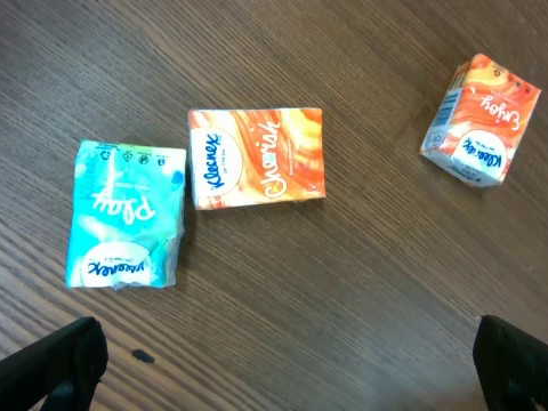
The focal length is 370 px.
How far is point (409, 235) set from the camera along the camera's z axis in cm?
25.2

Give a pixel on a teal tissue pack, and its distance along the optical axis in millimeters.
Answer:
[126,214], 176 millimeters

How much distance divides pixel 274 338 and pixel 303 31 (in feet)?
0.637

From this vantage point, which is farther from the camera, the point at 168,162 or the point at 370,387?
the point at 370,387

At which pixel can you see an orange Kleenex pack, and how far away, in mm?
[257, 159], 197 mm

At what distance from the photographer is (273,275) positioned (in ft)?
0.756

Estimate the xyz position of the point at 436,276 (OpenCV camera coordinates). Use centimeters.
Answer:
(11.6, 5.1, 25.7)

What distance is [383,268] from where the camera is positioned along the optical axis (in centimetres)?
24.8

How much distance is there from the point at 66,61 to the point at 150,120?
0.170 ft

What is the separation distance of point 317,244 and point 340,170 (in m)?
0.050

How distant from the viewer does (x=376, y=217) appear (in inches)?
9.69

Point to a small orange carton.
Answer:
(482, 120)

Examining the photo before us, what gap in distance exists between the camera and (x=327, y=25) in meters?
0.237

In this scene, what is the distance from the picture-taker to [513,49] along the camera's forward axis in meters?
0.271

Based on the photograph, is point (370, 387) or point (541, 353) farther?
point (370, 387)

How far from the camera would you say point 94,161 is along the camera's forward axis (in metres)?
0.175

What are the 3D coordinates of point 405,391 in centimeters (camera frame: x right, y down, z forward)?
(9.2, 12.9, 25.2)

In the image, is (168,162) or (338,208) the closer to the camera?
(168,162)

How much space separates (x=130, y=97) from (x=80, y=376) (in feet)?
0.535

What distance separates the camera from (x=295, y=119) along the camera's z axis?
20.2cm
